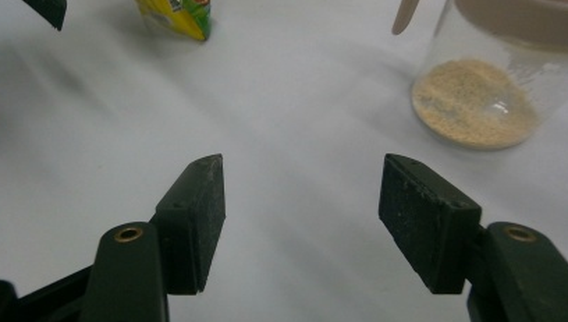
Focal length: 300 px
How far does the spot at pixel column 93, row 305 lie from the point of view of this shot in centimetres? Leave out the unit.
4.9
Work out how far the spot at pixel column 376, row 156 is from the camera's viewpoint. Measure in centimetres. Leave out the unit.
19.4
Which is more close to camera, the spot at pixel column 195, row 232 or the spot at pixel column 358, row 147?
spot at pixel column 195, row 232
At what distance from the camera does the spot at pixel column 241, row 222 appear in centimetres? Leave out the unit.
17.7
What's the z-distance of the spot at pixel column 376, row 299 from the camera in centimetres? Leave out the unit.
14.9
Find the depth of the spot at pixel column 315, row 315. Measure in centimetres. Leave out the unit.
14.7
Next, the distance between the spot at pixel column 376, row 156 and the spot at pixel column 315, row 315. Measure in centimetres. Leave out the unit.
10.1
